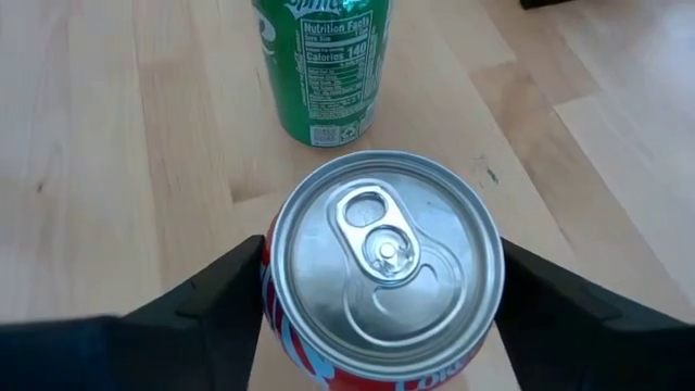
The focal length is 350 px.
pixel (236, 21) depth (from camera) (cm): 28.1
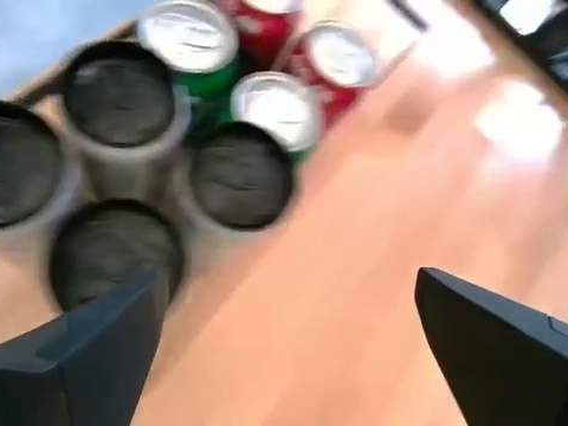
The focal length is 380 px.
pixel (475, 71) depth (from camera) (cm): 56.8
